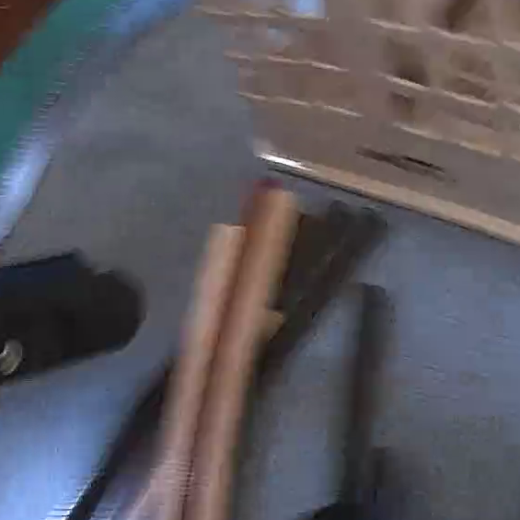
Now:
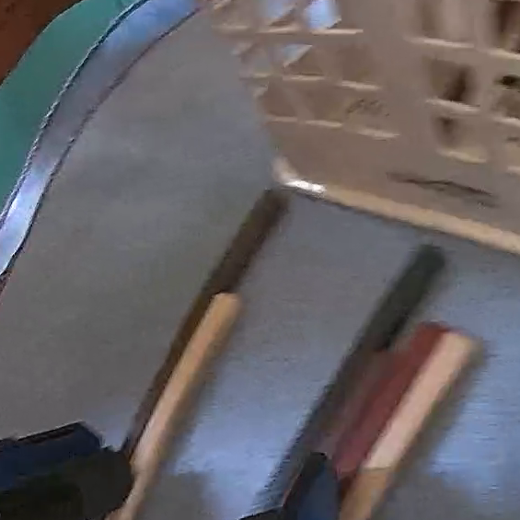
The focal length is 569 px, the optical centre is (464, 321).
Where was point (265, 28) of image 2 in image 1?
[249, 12]
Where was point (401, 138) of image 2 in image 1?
[364, 116]
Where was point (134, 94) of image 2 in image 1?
[130, 74]
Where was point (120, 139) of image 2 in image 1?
[114, 116]
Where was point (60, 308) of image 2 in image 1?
hidden
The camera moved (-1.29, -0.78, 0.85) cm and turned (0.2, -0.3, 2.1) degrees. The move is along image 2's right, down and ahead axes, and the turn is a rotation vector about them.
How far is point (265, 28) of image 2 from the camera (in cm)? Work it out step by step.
Match in image 1: (249, 12)
Lens distortion: too large to triangulate
Depth by eye ≈ 12.8 cm
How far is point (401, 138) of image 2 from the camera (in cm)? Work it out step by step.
Match in image 1: (364, 116)
Lens distortion: too large to triangulate
Depth by eye ≈ 14.8 cm
